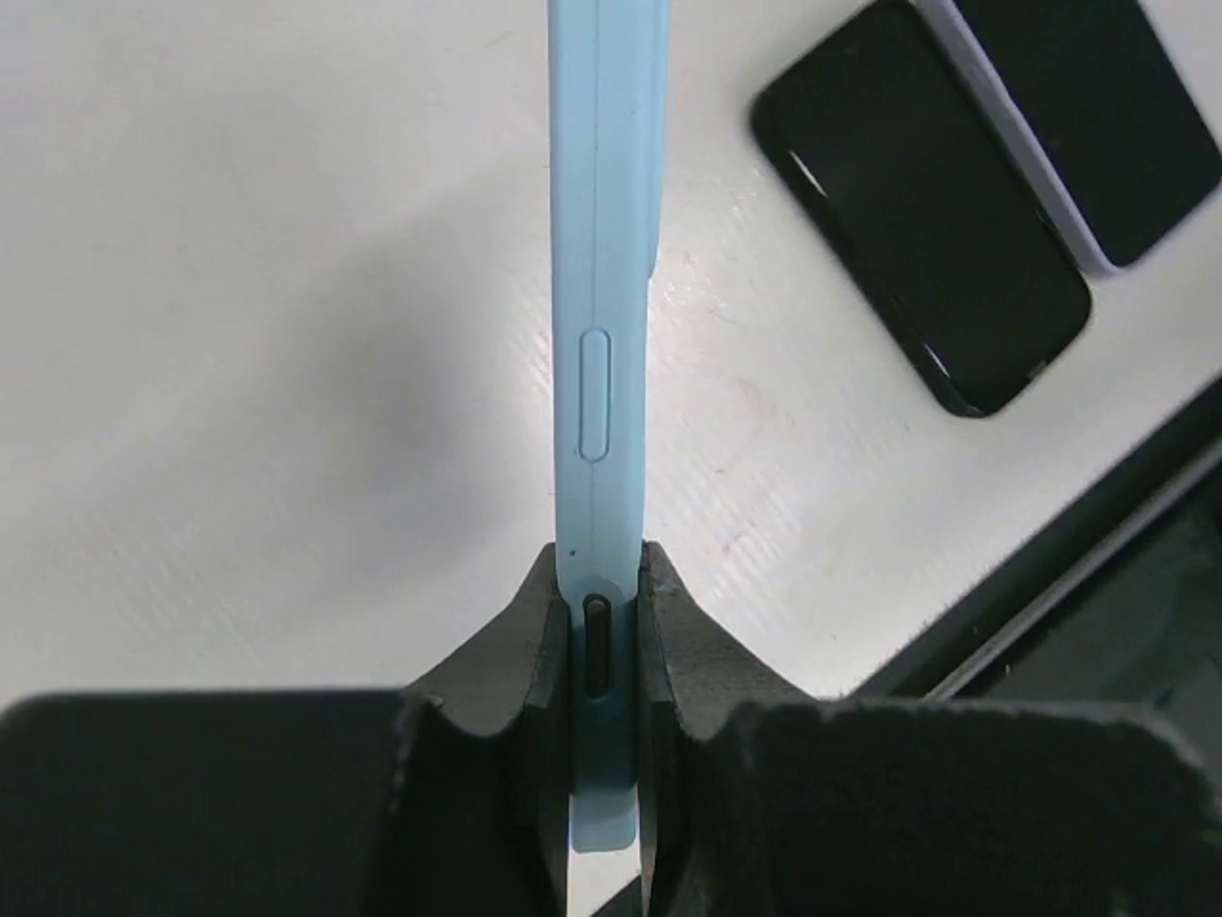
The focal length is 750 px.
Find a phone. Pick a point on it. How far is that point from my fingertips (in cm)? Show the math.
Where the fingertips would meet: at (607, 557), depth ≈ 14.9 cm
Phone: at (871, 128), depth ≈ 27.2 cm
Ahead = object depth - fingertip depth = 27.2 - 14.9 = 12.3 cm
Right of the fingertips ≈ 9.5 cm
Down from the fingertips ≈ -14.2 cm
Straight-line distance = √(ahead² + right² + down²) = √(12.3² + 9.5² + (-14.2)²) = 21.1 cm
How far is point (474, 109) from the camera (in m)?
0.247
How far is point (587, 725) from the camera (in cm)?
10.9
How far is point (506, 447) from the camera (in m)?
0.256
